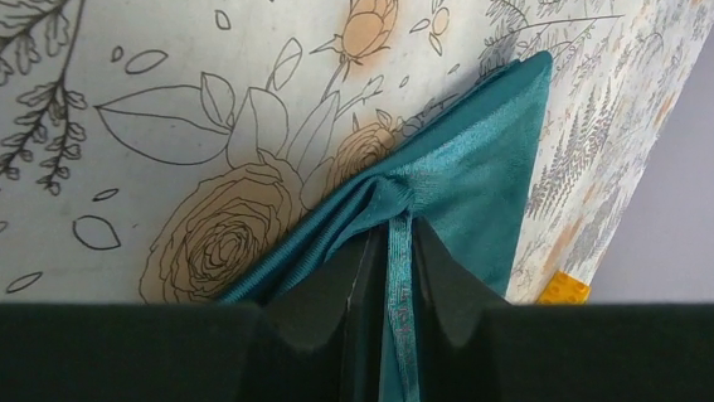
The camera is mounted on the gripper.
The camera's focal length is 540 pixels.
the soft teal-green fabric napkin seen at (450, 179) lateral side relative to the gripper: right
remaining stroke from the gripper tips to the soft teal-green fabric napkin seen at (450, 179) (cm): 2
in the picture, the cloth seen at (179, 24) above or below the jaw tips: above
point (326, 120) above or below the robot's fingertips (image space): above
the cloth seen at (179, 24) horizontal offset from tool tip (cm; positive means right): -3
